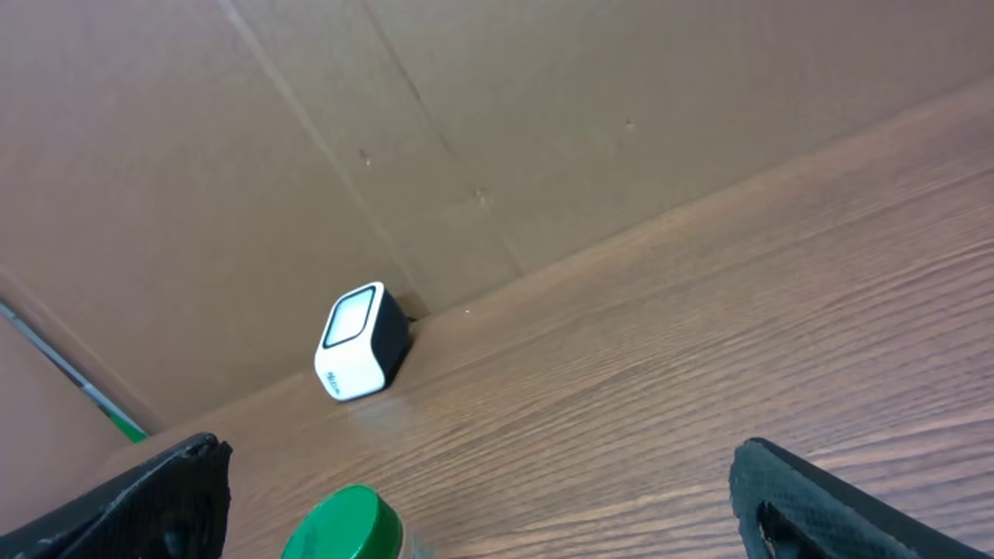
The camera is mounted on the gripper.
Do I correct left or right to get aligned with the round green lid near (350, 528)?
The answer is left.
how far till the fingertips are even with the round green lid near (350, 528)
Estimated 0.119 meters.
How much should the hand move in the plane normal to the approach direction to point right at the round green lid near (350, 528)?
Shift 0.078 meters to the left and 0.166 meters down.
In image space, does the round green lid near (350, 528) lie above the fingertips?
No.
